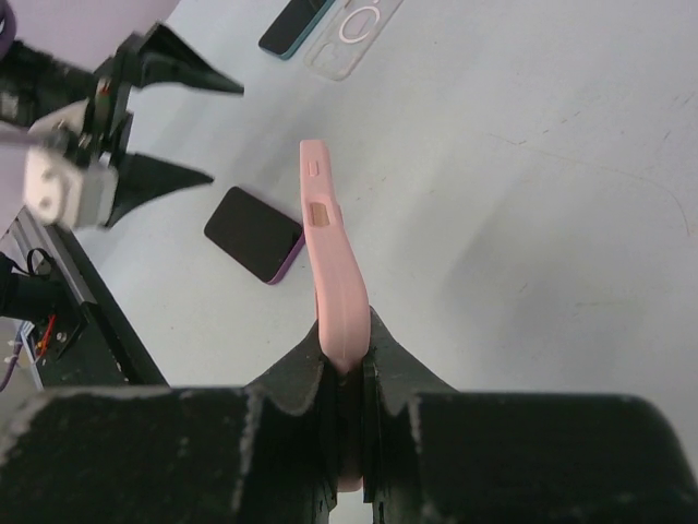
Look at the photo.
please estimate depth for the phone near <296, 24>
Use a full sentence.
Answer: In camera coordinates, the phone near <296, 24> has a depth of 22.1 inches.
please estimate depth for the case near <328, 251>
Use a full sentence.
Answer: In camera coordinates, the case near <328, 251> has a depth of 4.6 inches.
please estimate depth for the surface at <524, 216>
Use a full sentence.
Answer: In camera coordinates, the surface at <524, 216> has a depth of 13.3 inches.
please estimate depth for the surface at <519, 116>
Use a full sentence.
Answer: In camera coordinates, the surface at <519, 116> has a depth of 14.5 inches.
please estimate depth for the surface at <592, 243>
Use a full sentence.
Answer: In camera coordinates, the surface at <592, 243> has a depth of 12.0 inches.
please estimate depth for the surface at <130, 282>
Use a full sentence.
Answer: In camera coordinates, the surface at <130, 282> has a depth of 22.5 inches.
